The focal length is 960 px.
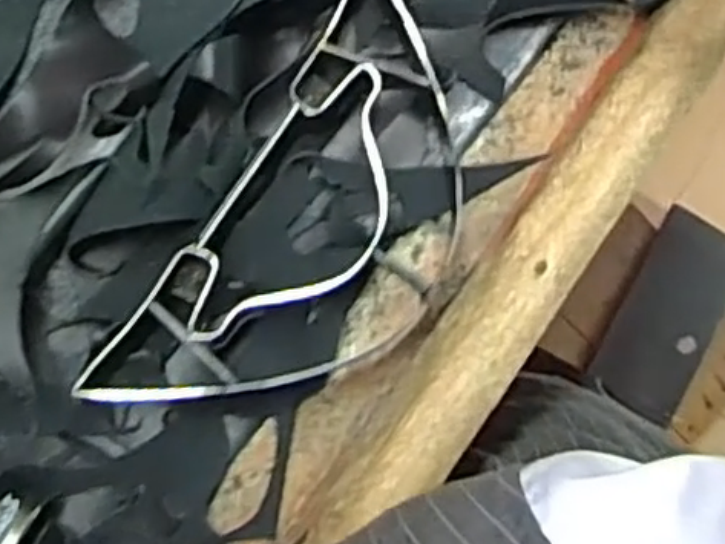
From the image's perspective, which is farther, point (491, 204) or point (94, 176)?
point (491, 204)

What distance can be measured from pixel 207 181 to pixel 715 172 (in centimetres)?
134.4

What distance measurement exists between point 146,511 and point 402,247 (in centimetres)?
19.3

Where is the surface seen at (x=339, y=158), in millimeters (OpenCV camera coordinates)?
(-13, -62, 522)

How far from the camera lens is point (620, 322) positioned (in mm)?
1518

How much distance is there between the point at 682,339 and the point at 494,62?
3.559 ft

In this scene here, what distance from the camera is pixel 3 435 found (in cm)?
49.0

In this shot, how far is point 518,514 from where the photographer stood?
30.0cm

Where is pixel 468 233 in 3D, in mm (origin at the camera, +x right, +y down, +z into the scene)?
(58, -21, 534)

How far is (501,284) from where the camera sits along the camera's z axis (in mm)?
507

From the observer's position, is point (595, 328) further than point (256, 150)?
Yes

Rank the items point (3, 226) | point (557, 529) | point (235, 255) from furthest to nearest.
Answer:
point (235, 255) > point (3, 226) > point (557, 529)

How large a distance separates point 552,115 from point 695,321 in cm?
106.6

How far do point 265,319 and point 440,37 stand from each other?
0.605 ft

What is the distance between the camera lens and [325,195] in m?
0.526

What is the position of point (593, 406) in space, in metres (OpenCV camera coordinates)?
(0.155, 0.090, 0.662)

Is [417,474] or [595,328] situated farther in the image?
[595,328]

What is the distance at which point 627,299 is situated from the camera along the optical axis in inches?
59.68

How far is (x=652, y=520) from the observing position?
27.8 cm

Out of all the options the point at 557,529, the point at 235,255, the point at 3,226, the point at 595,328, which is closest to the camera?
the point at 557,529

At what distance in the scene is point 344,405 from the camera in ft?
1.682

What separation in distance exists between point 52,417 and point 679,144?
1392 millimetres

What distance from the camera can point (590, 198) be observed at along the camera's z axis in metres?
0.512
